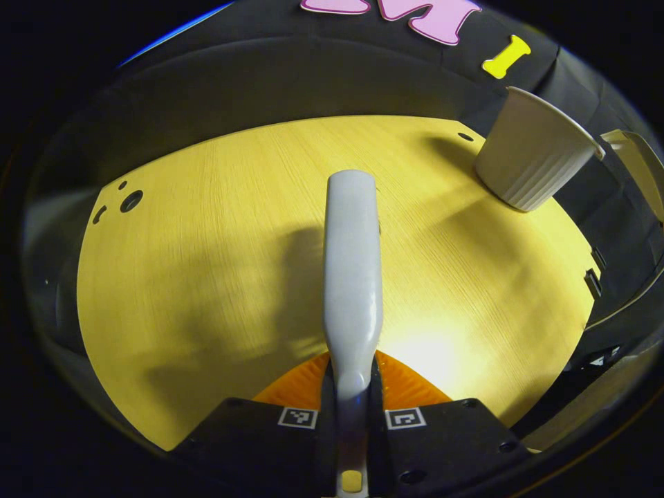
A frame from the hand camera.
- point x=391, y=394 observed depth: 3.0 in.
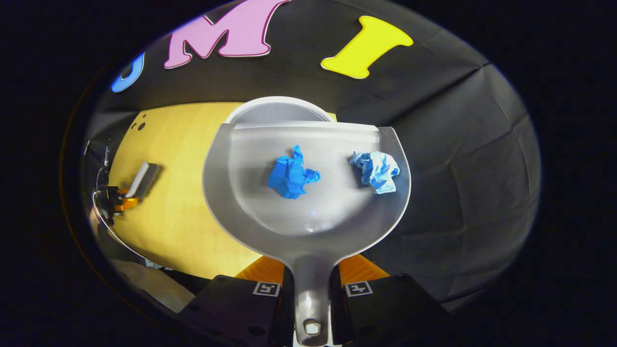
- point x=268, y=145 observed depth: 6.6 in.
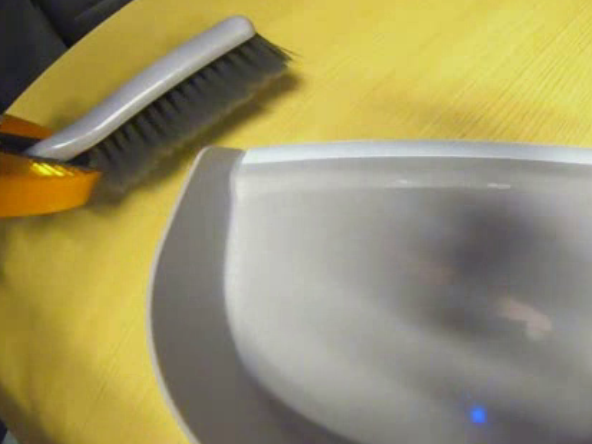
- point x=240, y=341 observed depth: 6.5 in.
